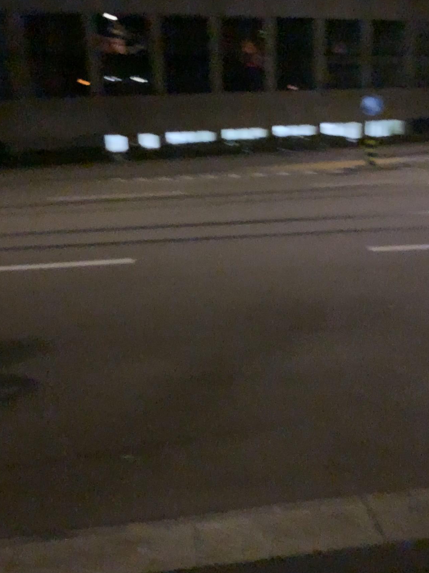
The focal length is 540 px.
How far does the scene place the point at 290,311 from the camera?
456cm

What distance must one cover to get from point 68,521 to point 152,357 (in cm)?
167

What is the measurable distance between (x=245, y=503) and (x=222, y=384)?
114 centimetres

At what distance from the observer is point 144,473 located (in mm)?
2739

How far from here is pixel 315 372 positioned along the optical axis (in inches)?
142

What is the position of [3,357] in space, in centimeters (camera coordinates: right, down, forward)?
(-162, 54, 419)

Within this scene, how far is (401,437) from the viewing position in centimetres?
287

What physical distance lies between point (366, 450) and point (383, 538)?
0.71 m

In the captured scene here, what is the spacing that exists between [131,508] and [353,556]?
100 cm

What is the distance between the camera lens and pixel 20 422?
3273 millimetres

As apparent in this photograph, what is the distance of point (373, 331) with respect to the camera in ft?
13.5

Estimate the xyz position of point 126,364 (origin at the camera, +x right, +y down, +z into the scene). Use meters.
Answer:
(-0.63, 0.56, 3.90)

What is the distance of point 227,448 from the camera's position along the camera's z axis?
2.89m

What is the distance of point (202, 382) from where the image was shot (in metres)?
3.60

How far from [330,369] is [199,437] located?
3.60 feet

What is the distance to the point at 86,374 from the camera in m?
3.79

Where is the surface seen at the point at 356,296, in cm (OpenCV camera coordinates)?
(124, 9, 473)

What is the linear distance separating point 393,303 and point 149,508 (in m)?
2.88
